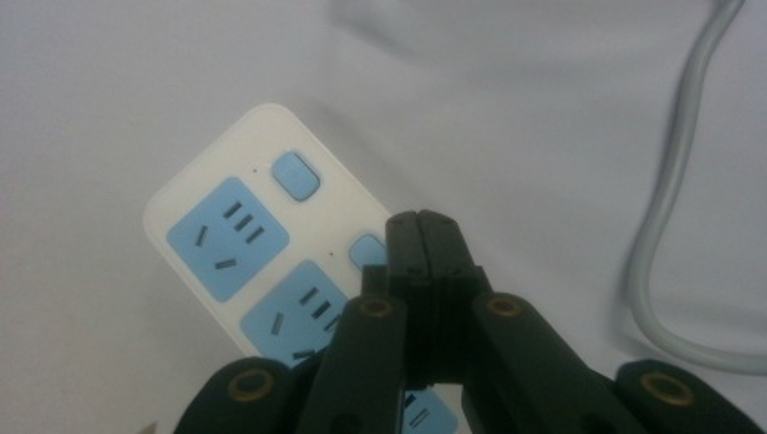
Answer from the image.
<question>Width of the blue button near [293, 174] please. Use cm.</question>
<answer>1.2</answer>
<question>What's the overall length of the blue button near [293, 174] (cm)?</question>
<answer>1.8</answer>
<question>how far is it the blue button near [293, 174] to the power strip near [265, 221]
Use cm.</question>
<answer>2.0</answer>
